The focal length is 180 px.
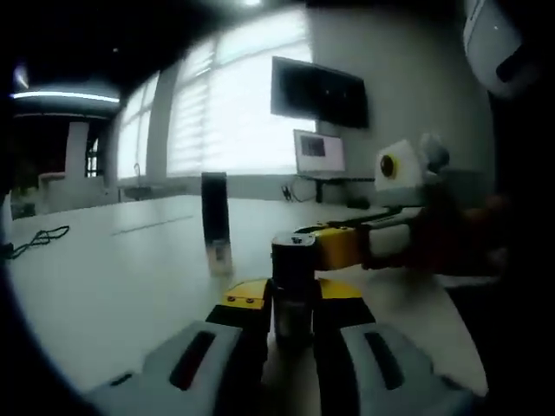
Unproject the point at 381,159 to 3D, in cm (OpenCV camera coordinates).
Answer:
(10.4, -4.3, 17.4)

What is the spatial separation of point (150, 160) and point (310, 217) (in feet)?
8.199

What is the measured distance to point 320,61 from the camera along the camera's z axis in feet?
3.605

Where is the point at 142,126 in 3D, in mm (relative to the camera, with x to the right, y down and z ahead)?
(-2206, -1148, 2070)

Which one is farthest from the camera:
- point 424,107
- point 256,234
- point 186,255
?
point 424,107

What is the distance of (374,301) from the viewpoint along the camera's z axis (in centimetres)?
15.3

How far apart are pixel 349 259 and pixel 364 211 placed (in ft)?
1.968

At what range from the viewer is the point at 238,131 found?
145.3cm

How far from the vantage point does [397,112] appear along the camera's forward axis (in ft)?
3.082

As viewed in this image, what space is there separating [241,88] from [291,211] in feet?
4.382

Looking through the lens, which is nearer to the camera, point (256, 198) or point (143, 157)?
point (256, 198)

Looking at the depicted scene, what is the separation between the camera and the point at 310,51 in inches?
44.32

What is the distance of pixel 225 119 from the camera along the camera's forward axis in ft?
4.892

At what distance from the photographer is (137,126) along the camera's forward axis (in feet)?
7.007

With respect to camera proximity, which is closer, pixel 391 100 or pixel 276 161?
pixel 391 100

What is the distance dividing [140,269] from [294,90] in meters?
0.968

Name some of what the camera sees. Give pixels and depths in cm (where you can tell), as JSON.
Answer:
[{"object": "wall monitor", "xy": [316, 90], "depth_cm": 87.2}, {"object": "small screen", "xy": [319, 156], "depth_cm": 100.9}, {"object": "white table", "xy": [112, 269]}, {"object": "dark cosmetic bottle", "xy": [293, 260], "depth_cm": 9.8}, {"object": "tall dark cylinder", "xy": [214, 224], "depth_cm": 19.0}, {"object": "cable", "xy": [34, 243]}]

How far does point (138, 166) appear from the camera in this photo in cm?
216.5
